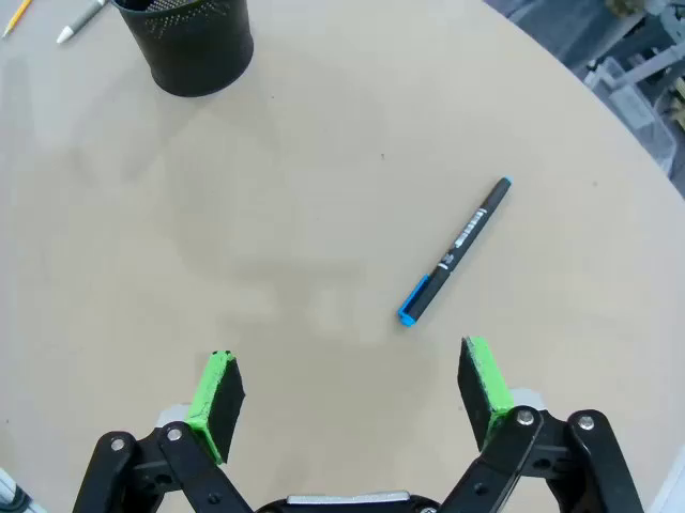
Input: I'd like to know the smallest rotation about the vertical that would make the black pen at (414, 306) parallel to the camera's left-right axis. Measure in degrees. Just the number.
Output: 50
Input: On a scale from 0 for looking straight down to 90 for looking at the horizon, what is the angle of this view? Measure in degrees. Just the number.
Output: 10
